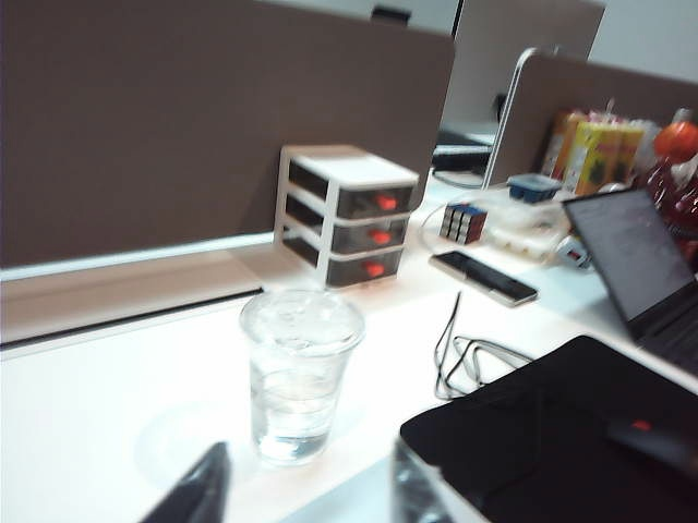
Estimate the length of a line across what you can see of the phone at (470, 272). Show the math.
Actual span ≈ 16.5 cm
Edges: (436, 255), (528, 301)
Span in the image = √((528 − 436)² + (301 − 255)²) = 103 px
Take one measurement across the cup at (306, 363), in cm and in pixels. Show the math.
Actual span ≈ 13.3 cm
Edges: (299, 291), (316, 455)
Span in the image = √((316 − 299)² + (455 − 291)²) = 165 px
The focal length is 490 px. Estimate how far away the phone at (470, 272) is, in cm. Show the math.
Depth = focal length × actual span / span in the image = 490 × 16.5 / 103 = 78.5 cm
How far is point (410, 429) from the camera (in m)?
0.445
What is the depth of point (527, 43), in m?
1.357
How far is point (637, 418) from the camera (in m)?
0.513
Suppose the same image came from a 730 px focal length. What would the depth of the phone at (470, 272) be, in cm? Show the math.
Depth = focal length × actual span / span in the image = 730 × 16.5 / 103 = 116.9 cm
